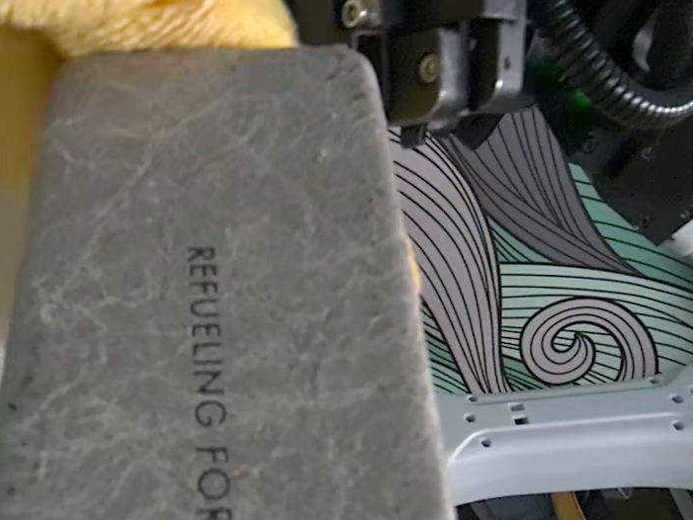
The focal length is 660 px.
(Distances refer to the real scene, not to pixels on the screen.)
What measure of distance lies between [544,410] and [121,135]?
0.36 metres

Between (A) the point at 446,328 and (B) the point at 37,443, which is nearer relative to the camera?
(B) the point at 37,443

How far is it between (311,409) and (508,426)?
341mm

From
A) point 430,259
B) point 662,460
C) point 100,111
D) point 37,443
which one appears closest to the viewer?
point 37,443

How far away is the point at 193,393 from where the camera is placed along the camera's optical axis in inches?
3.91

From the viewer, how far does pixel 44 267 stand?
10.7cm

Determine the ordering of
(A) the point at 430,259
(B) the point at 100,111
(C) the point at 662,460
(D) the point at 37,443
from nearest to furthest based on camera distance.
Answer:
(D) the point at 37,443, (B) the point at 100,111, (C) the point at 662,460, (A) the point at 430,259

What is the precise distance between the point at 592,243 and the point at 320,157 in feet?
2.04

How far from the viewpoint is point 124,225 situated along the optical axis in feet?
0.38

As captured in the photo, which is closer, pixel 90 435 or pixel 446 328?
pixel 90 435

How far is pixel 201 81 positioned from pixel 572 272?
63.2 cm

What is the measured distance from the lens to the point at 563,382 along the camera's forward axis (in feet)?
2.47

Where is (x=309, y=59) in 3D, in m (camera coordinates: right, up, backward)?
(-0.009, 0.037, -0.146)

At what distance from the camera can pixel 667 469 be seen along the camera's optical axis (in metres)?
0.43

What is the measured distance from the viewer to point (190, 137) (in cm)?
13.1

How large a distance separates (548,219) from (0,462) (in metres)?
0.66

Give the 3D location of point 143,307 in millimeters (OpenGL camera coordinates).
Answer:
(-34, -7, -107)

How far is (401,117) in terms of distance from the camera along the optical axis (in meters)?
0.20

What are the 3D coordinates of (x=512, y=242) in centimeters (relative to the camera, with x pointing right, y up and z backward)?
(15.6, 0.8, -71.4)

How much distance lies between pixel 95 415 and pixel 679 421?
0.40 meters

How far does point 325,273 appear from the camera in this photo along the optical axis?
117 millimetres

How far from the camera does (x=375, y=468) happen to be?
3.82 inches

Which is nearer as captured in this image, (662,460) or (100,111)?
(100,111)
